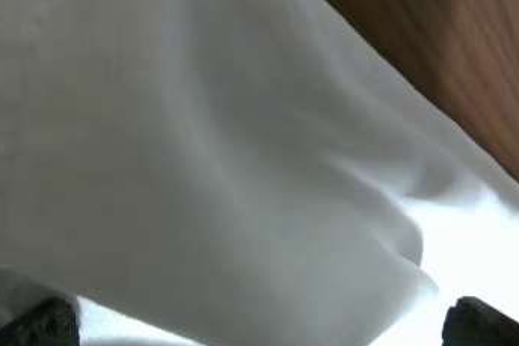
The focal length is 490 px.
Q1. From the fingertips, how would one move along the gripper's axes to arrive at the white fabric at (104, 114) (cm)? No need to be exact. Number only. Count right and up and forward as positive.
A1. [-2, +4, +0]

